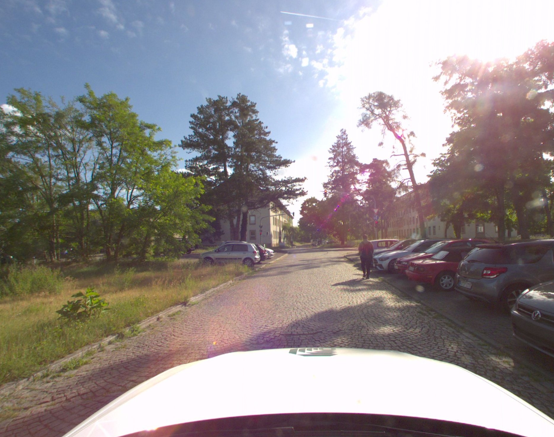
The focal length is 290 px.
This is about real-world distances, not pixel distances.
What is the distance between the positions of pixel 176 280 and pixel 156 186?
8321mm

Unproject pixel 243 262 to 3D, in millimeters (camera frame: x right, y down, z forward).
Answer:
(-1693, 2323, 15349)

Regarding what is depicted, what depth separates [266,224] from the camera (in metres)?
67.6

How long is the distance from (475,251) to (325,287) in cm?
439

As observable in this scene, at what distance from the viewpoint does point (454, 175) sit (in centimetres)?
1745

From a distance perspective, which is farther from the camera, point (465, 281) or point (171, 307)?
point (171, 307)

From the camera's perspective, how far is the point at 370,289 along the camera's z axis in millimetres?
8473

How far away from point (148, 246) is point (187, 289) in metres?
9.63

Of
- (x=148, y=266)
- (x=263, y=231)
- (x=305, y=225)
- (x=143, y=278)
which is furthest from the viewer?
(x=305, y=225)

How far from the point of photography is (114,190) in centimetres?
1840

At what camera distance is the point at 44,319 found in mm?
5407

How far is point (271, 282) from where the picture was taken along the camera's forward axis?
1052 cm

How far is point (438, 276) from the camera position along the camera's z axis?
7.67m

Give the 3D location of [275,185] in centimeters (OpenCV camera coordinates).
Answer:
(3, -437, 4023)

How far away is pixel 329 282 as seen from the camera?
9.93m

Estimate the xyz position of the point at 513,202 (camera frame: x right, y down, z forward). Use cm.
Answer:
(1545, -109, 1722)

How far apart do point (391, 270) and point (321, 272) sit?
10.4ft

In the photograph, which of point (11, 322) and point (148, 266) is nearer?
point (11, 322)

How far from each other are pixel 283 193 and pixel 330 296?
101 feet

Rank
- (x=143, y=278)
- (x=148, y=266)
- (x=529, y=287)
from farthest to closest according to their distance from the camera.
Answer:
1. (x=148, y=266)
2. (x=143, y=278)
3. (x=529, y=287)

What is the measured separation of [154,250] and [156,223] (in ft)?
5.76

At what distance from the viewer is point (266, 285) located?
974 centimetres

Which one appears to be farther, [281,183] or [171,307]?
[281,183]
